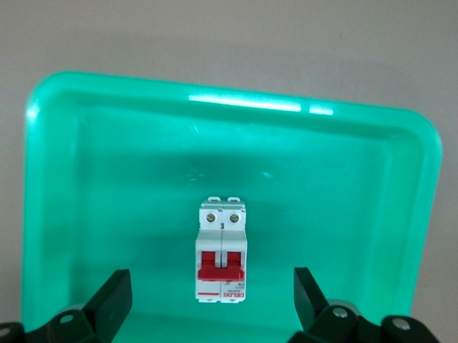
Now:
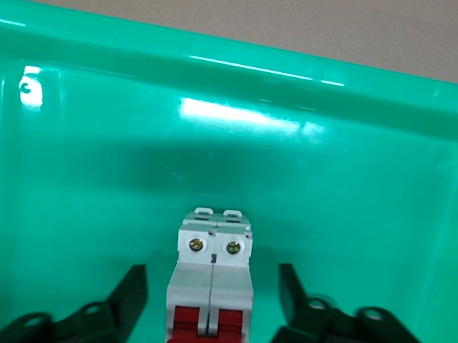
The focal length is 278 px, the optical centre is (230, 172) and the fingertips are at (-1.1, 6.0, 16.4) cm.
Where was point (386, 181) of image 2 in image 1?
[339, 171]
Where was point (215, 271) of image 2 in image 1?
[224, 232]
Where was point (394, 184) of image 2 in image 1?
[345, 173]
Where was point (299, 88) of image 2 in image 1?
[273, 114]
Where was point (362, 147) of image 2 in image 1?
[320, 149]
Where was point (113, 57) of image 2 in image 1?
[148, 102]
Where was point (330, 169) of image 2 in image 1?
[299, 165]
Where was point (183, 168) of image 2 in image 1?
[198, 170]
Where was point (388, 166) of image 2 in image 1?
[340, 161]
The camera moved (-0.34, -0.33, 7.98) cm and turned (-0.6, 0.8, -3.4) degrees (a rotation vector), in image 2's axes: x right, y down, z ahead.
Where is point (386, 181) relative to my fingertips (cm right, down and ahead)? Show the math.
Same point in image 1: (339, 171)
Lens distortion: small
Corrected for the turn = (339, 171) rotated by (0.6, -0.8, 3.4) degrees = (334, 174)
Shift in x = 334 - 386 = -52 px
Pixels from centre = 334 - 230 = 104 px
Depth = (focal length * move right - pixels from centre * move ahead) / shift = (278 * (-0.34) - 104 * 7.98) / (-52) = (-94.52 - 829.92) / (-52) = -924.44 / (-52) = 17.8 cm
Right of the camera = (x - centre x) * depth / focal length = (386 - 230) * 17.8 / 278 = 10.0 cm
Down from the camera = (y - centre y) * depth / focal length = (181 - 172) * 17.8 / 278 = 0.6 cm
From the fingertips = (right, down, depth) - fingertips = (10.0, 0.6, 17.8) - (-1.1, 6.0, 16.4) = (11.1, -5.4, 1.4) cm
Is that point where the fingertips would close? no
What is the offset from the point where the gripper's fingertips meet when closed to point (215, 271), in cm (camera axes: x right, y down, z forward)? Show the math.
Same point in image 1: (224, 232)
Lens distortion: small
Corrected for the turn = (224, 232) rotated by (0.6, -0.8, 3.4) degrees = (217, 228)
Shift in y = 228 - 271 = -43 px
Pixels from centre = 228 - 172 = 56 px
Depth = (focal length * move down - pixels from centre * move ahead) / shift = (278 * (-0.33) - 56 * 7.98) / (-43) = (-91.74 - 446.88) / (-43) = -538.62 / (-43) = 12.5 cm
Right of the camera = (x - centre x) * depth / focal length = (215 - 230) * 12.5 / 278 = -0.7 cm
Down from the camera = (y - centre y) * depth / focal length = (271 - 172) * 12.5 / 278 = 4.5 cm
From the fingertips = (right, down, depth) - fingertips = (-0.7, 4.5, 12.5) - (-1.1, 6.0, 16.4) = (0.4, -1.5, -3.9) cm
Is that point where the fingertips would close? no
